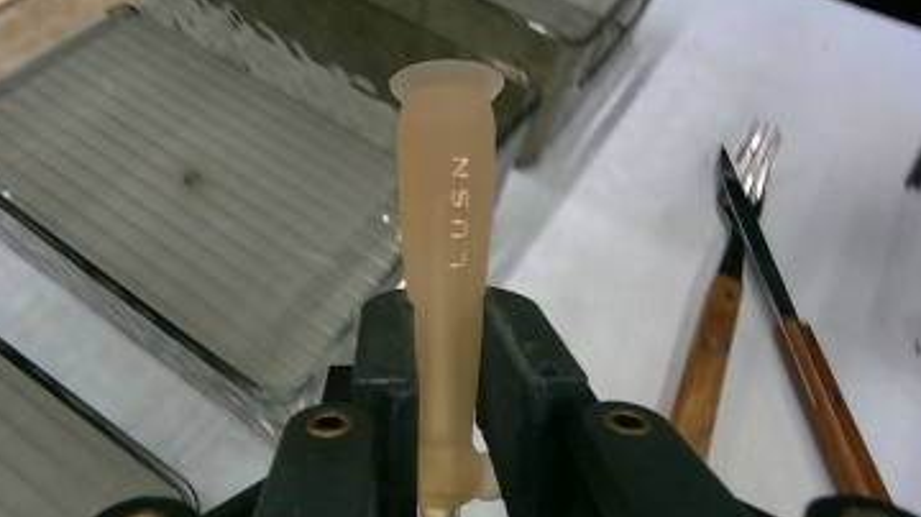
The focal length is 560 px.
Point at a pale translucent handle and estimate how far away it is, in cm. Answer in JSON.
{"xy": [446, 90], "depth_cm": 8.3}
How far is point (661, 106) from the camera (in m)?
0.322
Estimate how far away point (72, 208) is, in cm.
25.7
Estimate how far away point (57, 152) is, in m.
0.273
